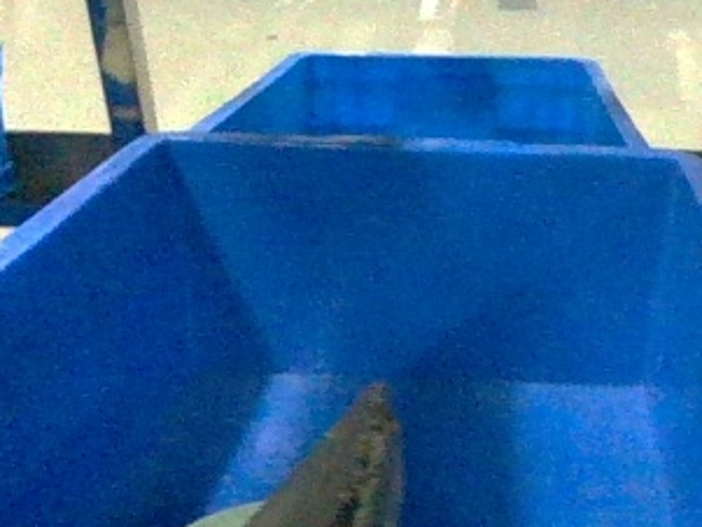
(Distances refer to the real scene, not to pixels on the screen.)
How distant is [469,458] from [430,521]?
6.0cm

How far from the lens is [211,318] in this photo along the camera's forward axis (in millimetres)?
658

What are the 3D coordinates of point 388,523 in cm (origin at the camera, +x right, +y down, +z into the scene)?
(0.5, 3.1, 11.3)

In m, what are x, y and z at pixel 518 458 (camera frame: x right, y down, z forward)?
(0.104, 0.120, 0.573)

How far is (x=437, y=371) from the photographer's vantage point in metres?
0.65

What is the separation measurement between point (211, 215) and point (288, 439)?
156mm

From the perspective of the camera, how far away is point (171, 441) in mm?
602

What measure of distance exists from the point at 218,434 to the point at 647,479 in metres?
0.27

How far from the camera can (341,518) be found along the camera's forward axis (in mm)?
82

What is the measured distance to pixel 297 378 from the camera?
667mm

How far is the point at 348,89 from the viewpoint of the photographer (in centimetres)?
103.3

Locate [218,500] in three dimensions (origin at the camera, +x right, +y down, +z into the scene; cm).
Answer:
(-7.3, 13.4, 55.9)

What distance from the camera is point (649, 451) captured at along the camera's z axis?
22.40 inches

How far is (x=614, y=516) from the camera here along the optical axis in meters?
0.52

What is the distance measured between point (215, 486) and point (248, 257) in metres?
0.15

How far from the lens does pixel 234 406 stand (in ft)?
2.11
